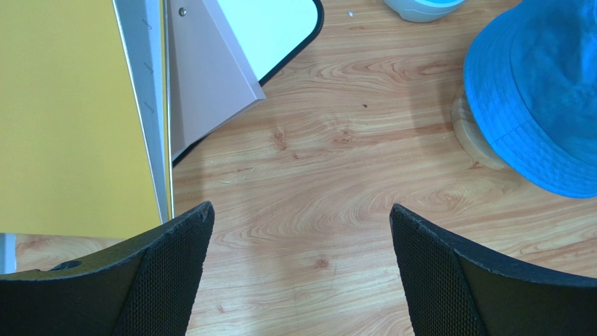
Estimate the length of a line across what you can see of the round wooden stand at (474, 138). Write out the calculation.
True size ≈ 11.2 cm
Endpoints: (453, 100), (491, 168)
Size in the image = sqrt((491 - 453)^2 + (168 - 100)^2) = 78 px
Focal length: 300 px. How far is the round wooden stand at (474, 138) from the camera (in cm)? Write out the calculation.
Depth = focal length * true size / size in the image = 300 * 11.2 / 78 = 43.1 cm
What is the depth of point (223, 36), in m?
0.286
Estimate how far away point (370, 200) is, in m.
0.406
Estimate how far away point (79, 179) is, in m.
0.288
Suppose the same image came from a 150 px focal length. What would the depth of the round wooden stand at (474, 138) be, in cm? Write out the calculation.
Depth = focal length * true size / size in the image = 150 * 11.2 / 78 = 21.5 cm
